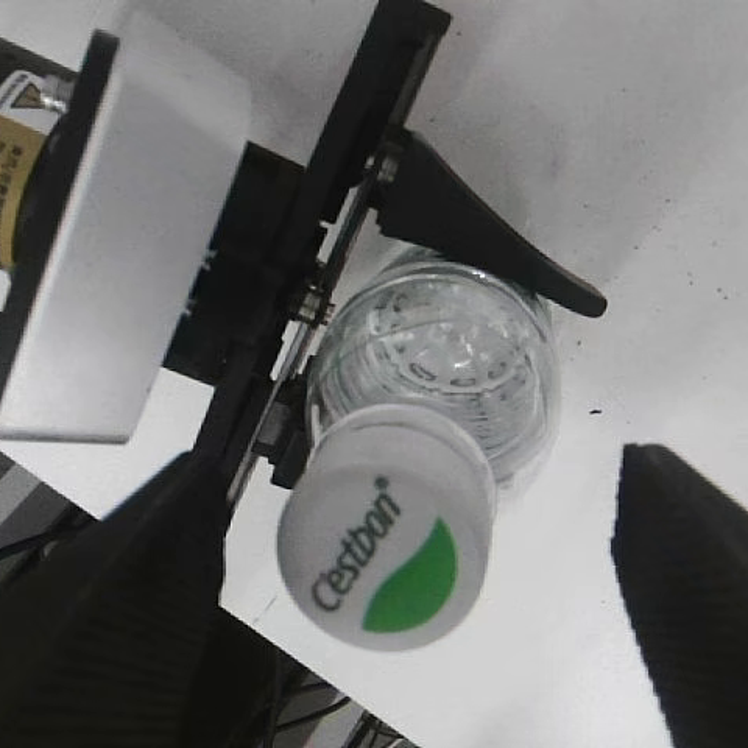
What width must the gripper clear to close on the white cap seen at (388, 515)?
Answer: 0.030 metres
How far is it from the bottle seen at (433, 390) over to the white cap seen at (388, 515)?
Answer: 0.064 metres
